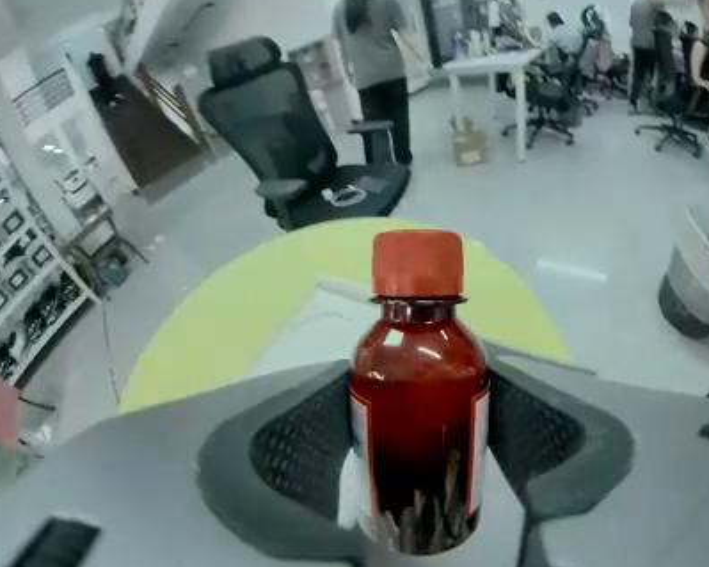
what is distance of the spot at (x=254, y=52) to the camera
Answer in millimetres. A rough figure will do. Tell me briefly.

That's 853 mm.

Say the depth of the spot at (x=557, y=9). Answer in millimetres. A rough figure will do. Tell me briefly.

The camera is 1991 mm from the spot at (x=557, y=9).

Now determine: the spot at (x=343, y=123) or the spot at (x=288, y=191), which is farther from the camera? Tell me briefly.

Farther: the spot at (x=343, y=123)

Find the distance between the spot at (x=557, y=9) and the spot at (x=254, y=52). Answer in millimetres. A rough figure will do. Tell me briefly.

About 4781 mm apart.

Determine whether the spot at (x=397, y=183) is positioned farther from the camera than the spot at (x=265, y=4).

nope

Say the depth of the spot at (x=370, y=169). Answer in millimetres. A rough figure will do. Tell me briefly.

It's 1145 mm away.

